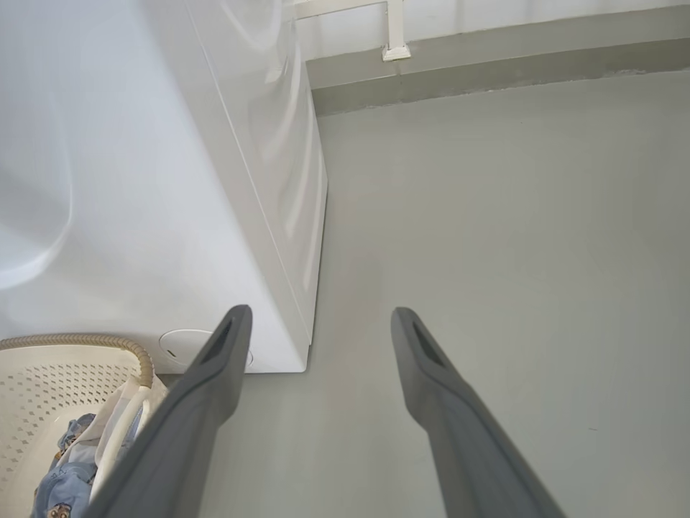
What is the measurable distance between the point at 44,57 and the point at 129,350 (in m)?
0.282

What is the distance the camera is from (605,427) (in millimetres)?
365

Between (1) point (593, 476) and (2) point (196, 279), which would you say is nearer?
(2) point (196, 279)

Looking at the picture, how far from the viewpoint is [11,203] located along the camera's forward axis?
250mm

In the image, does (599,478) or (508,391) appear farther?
(508,391)

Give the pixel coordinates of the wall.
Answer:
(508, 10)

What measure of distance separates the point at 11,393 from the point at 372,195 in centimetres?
62.1

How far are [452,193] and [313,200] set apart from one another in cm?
25.2

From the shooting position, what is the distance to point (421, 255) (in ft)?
1.792

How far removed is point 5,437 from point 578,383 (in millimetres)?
701

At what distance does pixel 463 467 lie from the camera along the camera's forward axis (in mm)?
63

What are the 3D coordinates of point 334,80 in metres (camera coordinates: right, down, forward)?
(-0.024, -0.422, 0.827)

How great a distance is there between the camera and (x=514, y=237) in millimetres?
542

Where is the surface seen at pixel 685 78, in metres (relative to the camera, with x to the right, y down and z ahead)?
(0.720, -0.382, 0.762)

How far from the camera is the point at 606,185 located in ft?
1.917

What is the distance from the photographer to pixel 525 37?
843 millimetres

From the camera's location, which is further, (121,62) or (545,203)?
(545,203)

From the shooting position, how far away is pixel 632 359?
0.406 m
